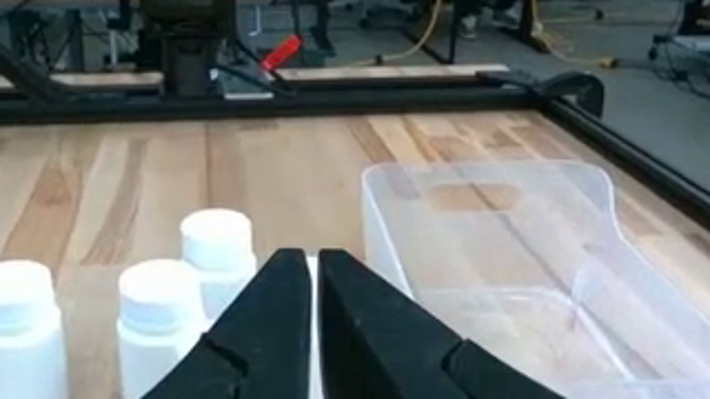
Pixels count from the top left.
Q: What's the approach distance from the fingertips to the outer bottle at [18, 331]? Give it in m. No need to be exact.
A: 0.17m
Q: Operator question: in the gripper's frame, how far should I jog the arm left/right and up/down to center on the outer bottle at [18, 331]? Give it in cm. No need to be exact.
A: 11cm left and 12cm down
